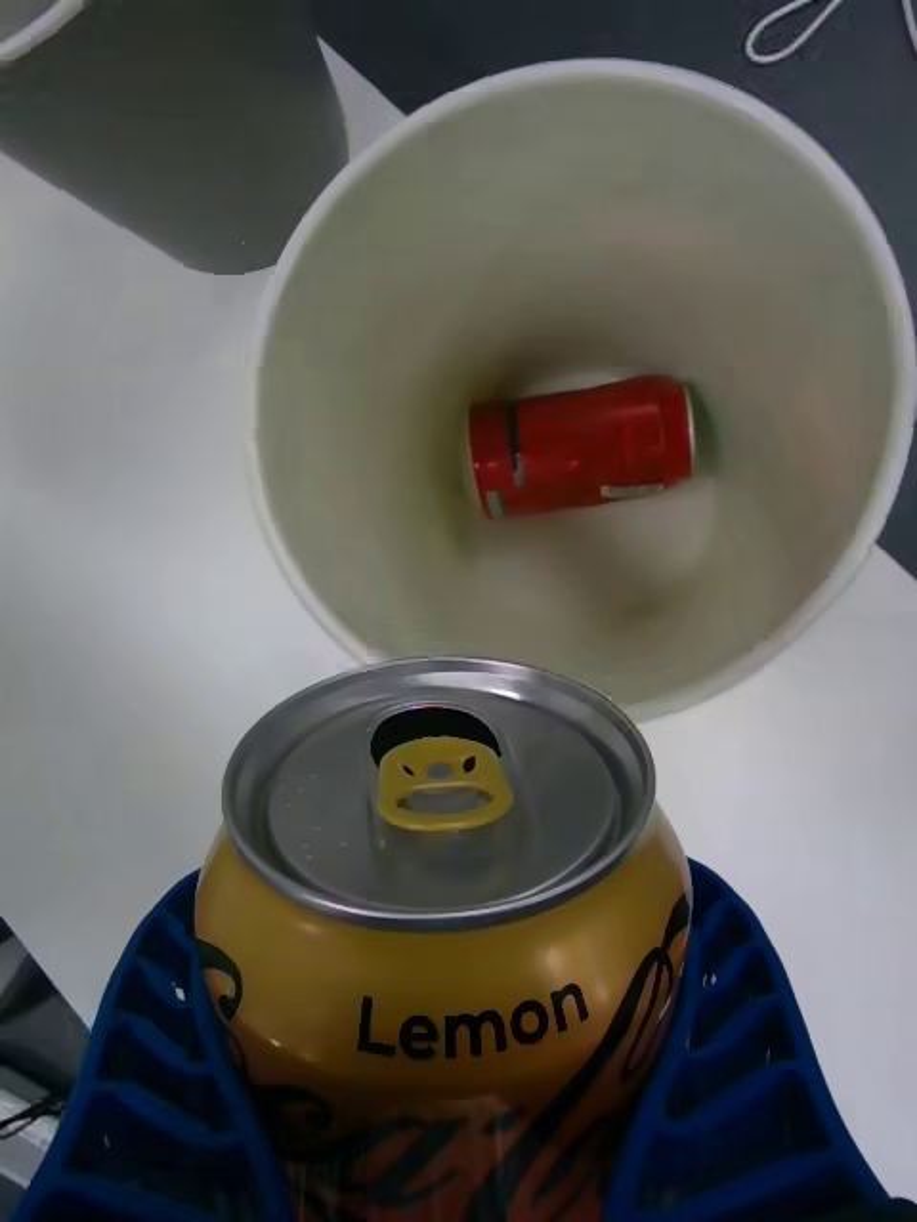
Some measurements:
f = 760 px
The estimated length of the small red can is 13.6 centimeters.
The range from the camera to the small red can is 40.0 centimeters.
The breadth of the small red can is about 6.5 centimeters.
